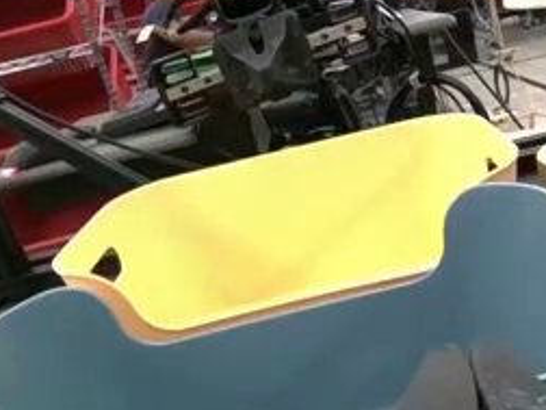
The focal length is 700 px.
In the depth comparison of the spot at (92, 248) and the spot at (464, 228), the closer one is the spot at (464, 228).
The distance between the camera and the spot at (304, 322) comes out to 13.7 inches.
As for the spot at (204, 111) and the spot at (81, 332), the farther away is the spot at (204, 111).
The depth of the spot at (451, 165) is 18.3 inches.
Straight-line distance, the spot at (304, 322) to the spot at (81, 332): 4.3 inches.
